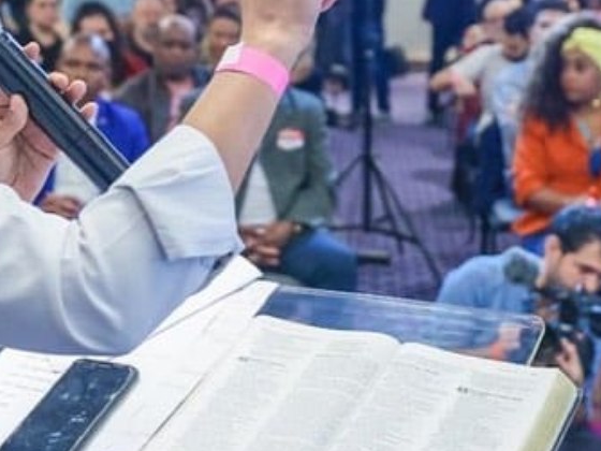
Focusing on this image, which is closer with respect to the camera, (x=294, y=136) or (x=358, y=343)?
(x=358, y=343)

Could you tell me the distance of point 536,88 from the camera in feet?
12.8

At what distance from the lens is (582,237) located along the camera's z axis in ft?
10.6

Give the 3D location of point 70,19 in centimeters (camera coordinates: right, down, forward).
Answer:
(-114, -102, 629)

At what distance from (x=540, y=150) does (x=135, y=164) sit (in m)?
3.20

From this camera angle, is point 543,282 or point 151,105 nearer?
point 543,282

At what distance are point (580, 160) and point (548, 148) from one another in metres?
0.10

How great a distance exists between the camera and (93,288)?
0.70 m

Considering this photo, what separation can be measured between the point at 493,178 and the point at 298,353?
305 centimetres

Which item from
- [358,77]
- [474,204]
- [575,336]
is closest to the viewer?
[575,336]

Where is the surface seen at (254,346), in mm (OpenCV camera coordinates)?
(-42, 111, 1194)

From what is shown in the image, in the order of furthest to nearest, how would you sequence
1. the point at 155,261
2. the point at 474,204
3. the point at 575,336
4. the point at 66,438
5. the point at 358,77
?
the point at 358,77 → the point at 474,204 → the point at 575,336 → the point at 66,438 → the point at 155,261

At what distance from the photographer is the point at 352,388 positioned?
3.67ft

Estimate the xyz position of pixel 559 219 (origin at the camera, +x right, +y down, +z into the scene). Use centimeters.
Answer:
(66, -2, 334)

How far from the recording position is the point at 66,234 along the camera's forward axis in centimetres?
72

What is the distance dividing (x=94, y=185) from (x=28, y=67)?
106mm

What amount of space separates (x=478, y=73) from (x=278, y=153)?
5.73ft

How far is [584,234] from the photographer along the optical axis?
10.6 feet

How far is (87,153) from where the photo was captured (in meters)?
0.97

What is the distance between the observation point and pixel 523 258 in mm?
3146

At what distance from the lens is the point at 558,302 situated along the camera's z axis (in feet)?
9.66

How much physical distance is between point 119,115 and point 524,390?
2674mm
